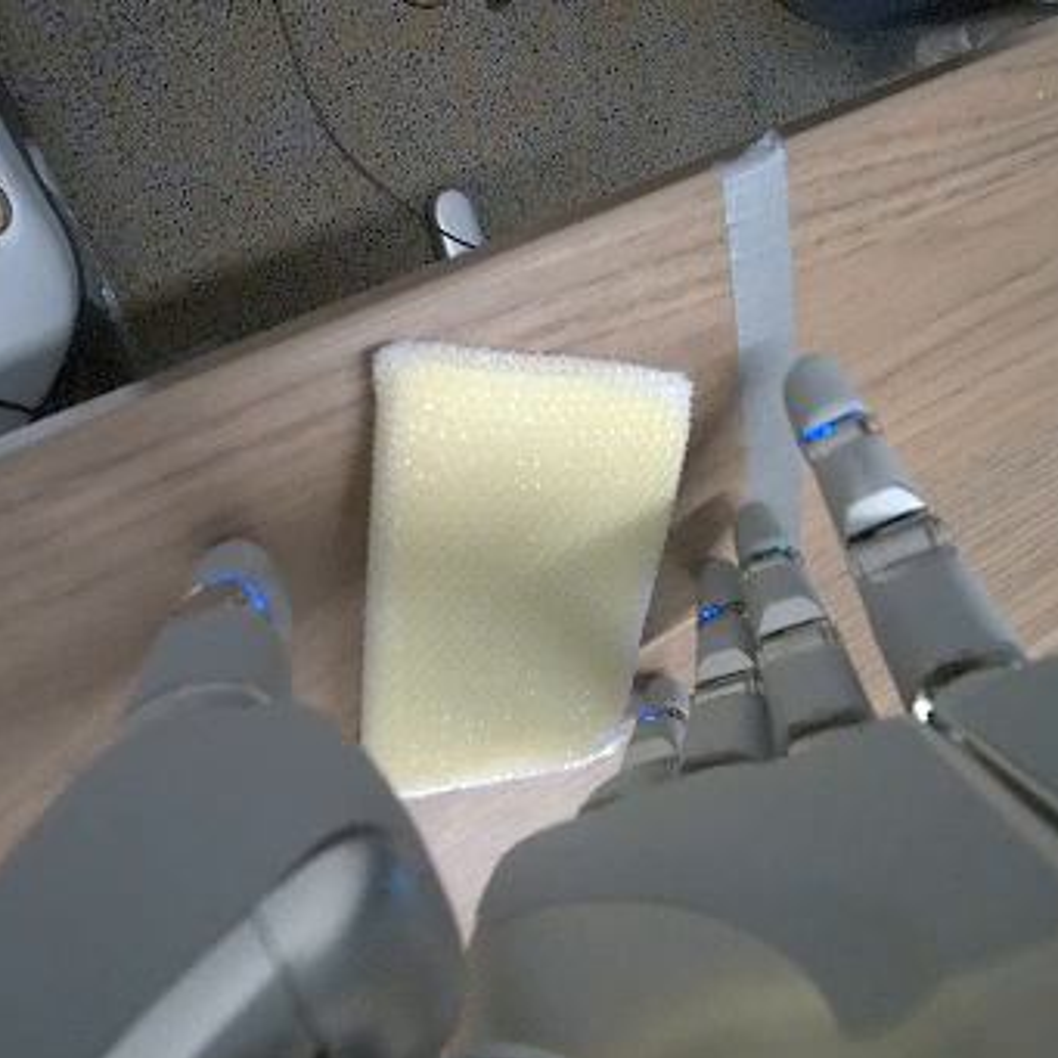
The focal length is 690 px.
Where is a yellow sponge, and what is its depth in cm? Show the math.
Location: (529, 445)
Opposite edges: (518, 775), (534, 353)
Size in the image = √((534 − 518)² + (775 − 353)²) = 422 px
Physical size ≈ 10.3 cm
Distance = focal length × physical size / size in the image = 690 × 10.3 / 422 = 16.8 cm
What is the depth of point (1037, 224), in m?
0.210
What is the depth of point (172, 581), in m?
0.147
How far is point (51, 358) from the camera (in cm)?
57.9
